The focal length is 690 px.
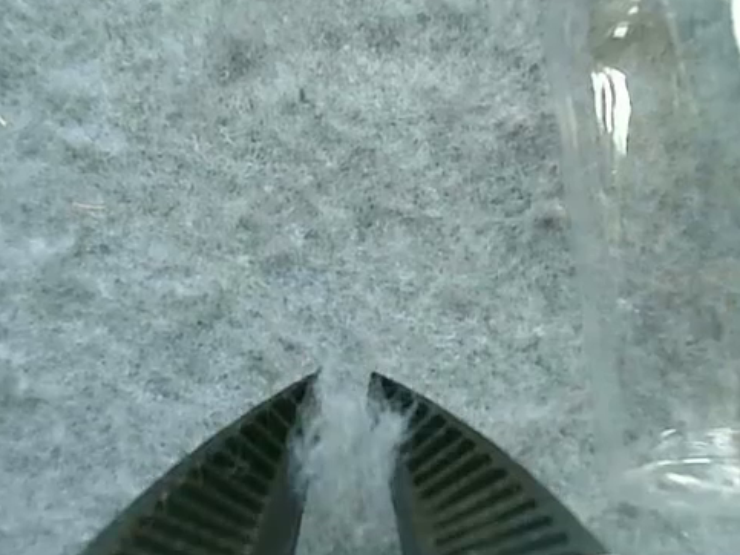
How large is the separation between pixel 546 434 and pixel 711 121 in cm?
7.0

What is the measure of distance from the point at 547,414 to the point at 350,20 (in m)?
0.089

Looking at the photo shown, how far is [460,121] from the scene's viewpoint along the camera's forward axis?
14.1 cm

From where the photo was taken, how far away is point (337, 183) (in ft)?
0.464

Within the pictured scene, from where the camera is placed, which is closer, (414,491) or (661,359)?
(414,491)

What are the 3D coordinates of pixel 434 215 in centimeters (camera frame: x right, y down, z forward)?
(1.3, -1.2, 14.0)

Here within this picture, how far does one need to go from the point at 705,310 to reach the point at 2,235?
142mm

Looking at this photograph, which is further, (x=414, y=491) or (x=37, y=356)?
(x=37, y=356)

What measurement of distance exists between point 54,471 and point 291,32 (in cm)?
10.2

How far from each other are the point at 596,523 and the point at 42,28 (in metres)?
0.152

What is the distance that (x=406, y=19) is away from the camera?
0.144m

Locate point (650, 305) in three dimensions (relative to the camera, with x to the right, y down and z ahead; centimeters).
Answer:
(5.5, 0.6, 13.5)

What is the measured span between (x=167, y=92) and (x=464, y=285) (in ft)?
0.241

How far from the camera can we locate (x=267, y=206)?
14.2 cm

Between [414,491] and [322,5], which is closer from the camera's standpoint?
[414,491]

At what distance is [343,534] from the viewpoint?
0.134 metres

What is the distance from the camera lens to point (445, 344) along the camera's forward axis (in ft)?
0.449

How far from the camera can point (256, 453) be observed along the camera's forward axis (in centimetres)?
10.8

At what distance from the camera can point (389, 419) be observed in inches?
4.72

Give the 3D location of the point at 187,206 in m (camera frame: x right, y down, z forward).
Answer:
(-0.038, -0.015, 0.143)

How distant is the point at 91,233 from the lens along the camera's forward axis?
14.3 cm
